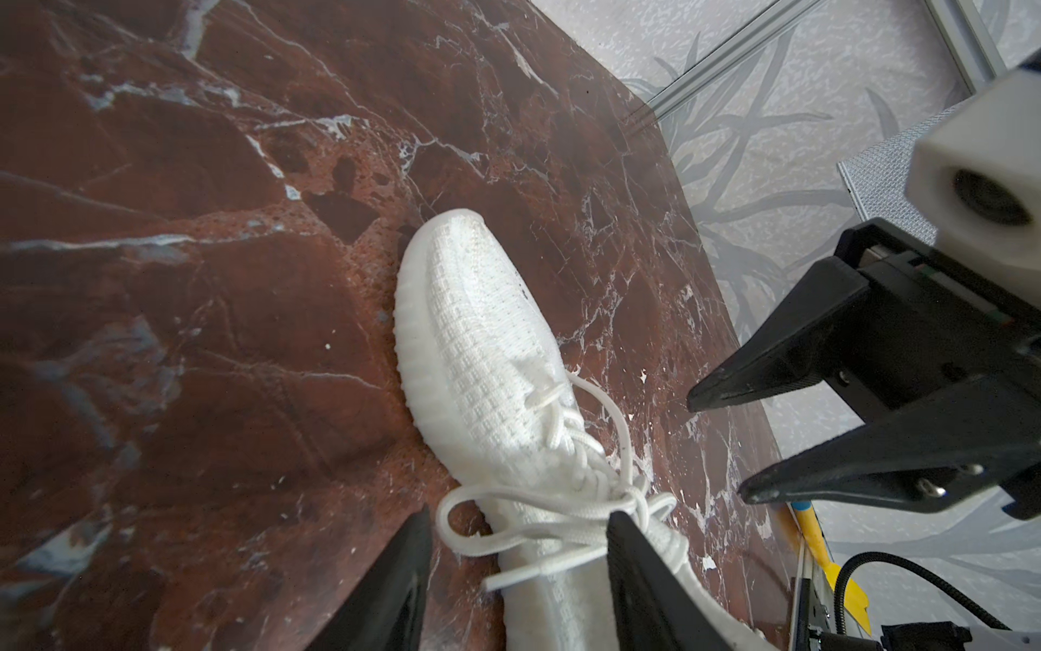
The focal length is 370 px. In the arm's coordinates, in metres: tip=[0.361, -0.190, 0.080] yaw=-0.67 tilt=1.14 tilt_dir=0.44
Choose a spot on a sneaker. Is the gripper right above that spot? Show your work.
Sneaker: pixel (486, 378)
Spot straight below the gripper: (385, 536)
Error right in the picture ≈ 0.014 m
Error up in the picture ≈ 0.052 m
Picture right, in the arm's axes = (cos(yaw), sin(yaw)) = (cos(-0.67), sin(-0.67)) = (0.784, -0.621)
Picture up, in the arm's axes = (-sin(yaw), cos(yaw)) = (0.621, 0.784)
Move = error right · picture right + error up · picture up = 0.014 · (0.784, -0.621) + 0.052 · (0.621, 0.784) = (0.043, 0.032) m
Target = tip + move = (0.361, -0.190) + (0.043, 0.032) = (0.404, -0.158) m
Length of the move = √(0.043² + 0.032²) = 0.054 m
Lined up (within 0.02 m)? 0.054 ≥ 0.02, so no
